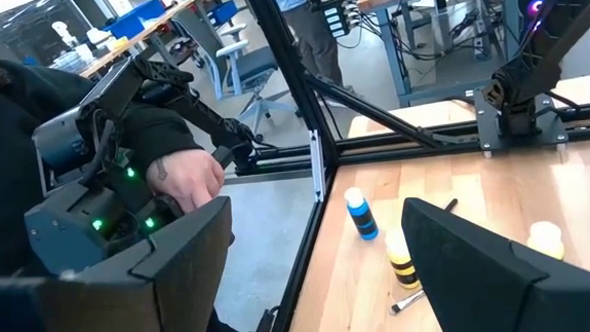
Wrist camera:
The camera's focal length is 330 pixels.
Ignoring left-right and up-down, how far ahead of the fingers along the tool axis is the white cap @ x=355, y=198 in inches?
~15.0 in.
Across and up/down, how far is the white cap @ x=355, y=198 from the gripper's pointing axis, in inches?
3.8 in right, 7.8 in down.
